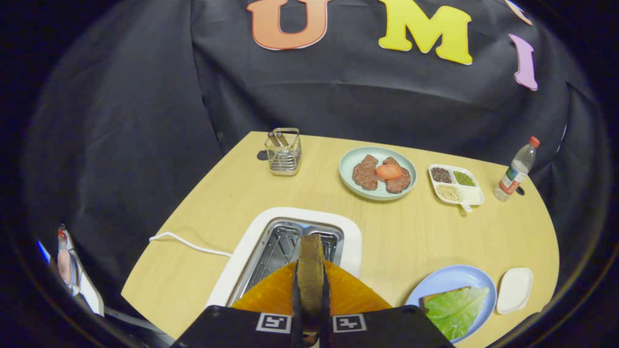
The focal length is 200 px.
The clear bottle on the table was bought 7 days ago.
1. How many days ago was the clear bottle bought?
The clear bottle was bought 7 days ago.
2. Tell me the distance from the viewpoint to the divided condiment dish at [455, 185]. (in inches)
16.5
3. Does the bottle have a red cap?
Yes, it does.
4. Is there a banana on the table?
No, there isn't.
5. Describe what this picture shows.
A gripper reaches over a light wooden table holding a white appliance with a metal tray, plates of food, a wire basket, a divided dish and a plastic bottle, with dark fabric and colourful letters behind.
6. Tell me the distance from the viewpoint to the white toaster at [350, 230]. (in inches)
7.2
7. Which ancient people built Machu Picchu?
The Inca.
